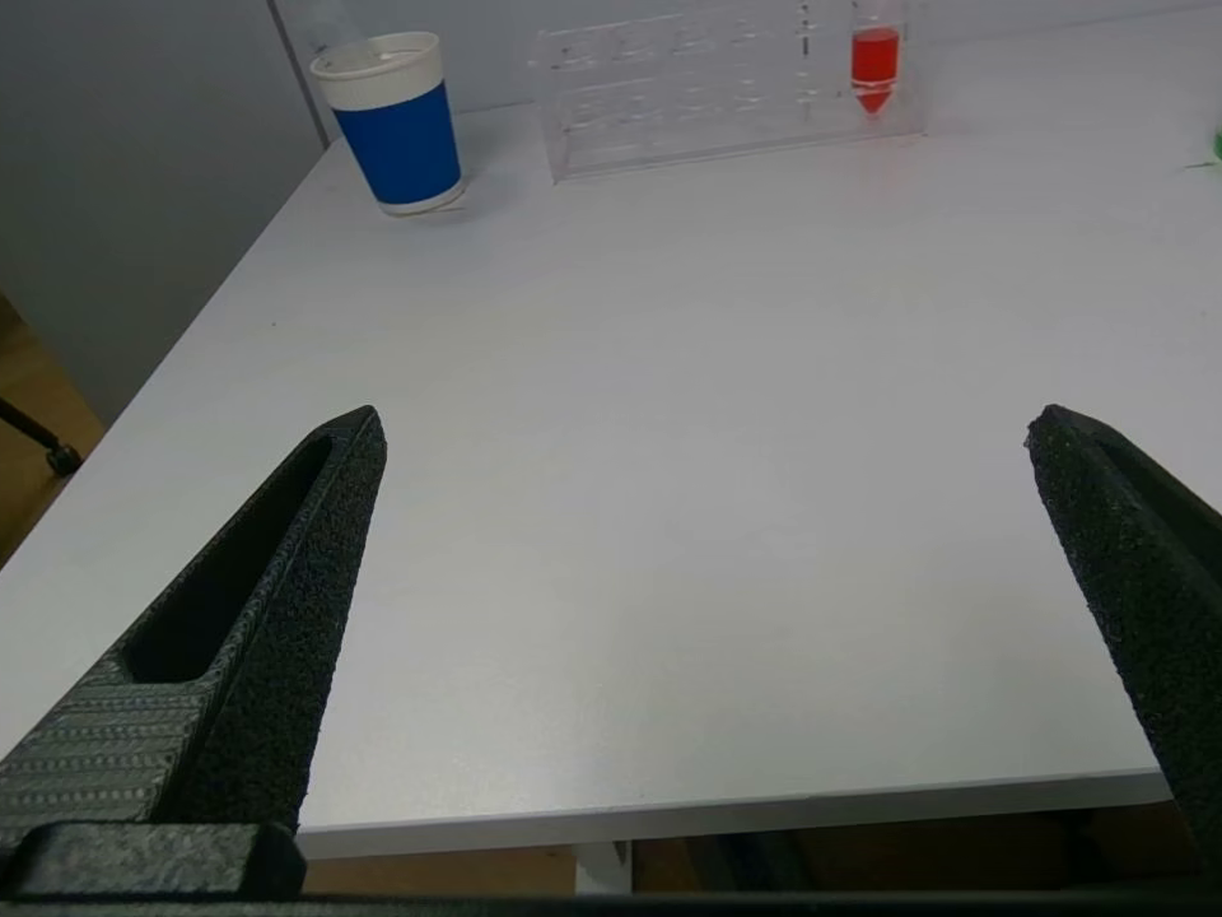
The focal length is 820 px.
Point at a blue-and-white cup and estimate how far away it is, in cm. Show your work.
Location: (378, 74)
Opposite edges: (346, 138), (450, 112)
Size in the image = sqrt((450 - 346)^2 + (138 - 112)^2) = 107 px
Actual size: about 6.5 cm
Distance = focal length * actual size / size in the image = 820 * 6.5 / 107 = 49.8 cm
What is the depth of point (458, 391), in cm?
37.3
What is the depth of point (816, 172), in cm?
49.4
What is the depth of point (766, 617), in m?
0.257
